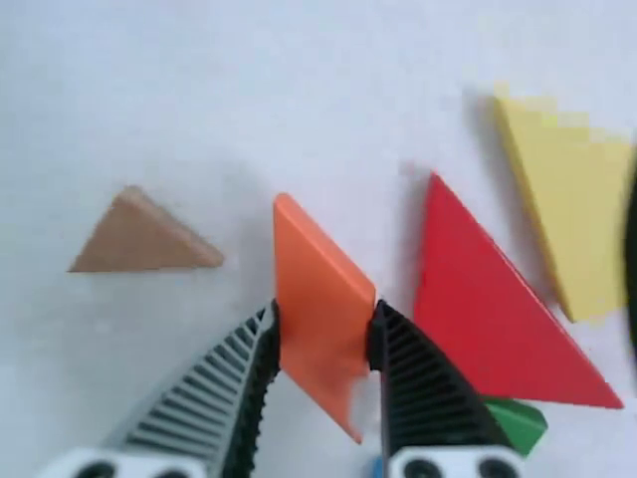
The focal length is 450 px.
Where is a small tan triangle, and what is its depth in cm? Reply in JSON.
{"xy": [139, 240], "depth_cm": 13.9}
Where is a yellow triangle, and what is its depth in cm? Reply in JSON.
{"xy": [572, 209], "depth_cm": 12.2}
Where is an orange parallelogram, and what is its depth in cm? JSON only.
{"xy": [319, 299], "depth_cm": 12.8}
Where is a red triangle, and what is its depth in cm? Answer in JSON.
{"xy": [489, 309], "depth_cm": 13.4}
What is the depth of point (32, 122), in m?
0.134
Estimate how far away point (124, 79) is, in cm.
12.8
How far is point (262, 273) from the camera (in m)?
0.149
